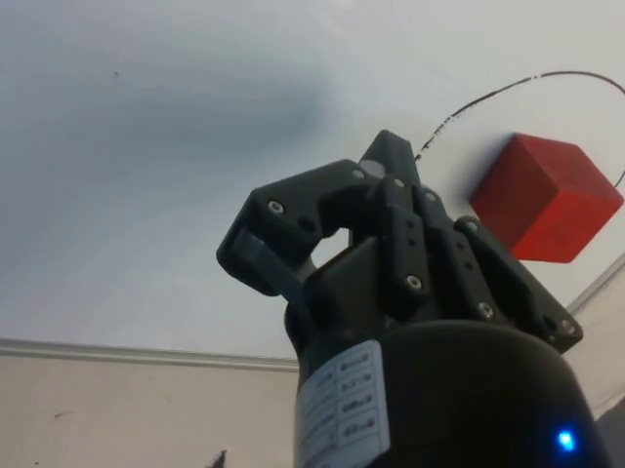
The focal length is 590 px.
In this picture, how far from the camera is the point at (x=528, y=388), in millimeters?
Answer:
108mm
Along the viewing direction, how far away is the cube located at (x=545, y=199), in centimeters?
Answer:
30.6cm
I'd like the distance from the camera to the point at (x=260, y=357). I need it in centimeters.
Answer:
45.4cm
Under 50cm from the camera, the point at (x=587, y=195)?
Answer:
Yes
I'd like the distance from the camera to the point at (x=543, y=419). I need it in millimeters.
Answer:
104mm
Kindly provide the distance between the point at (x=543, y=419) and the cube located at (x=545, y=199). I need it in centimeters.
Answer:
22.4cm
